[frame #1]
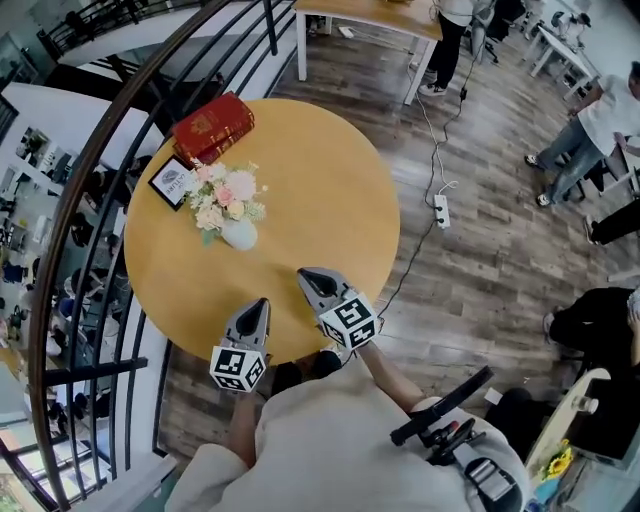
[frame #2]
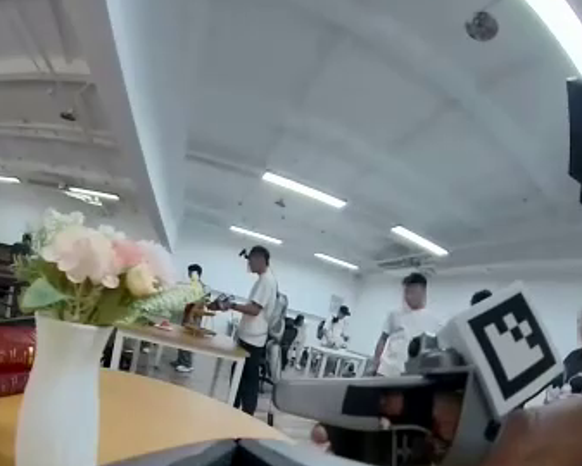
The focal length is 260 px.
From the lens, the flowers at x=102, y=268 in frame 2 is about 0.17 meters away.
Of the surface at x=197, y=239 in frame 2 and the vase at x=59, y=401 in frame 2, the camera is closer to the vase at x=59, y=401 in frame 2.
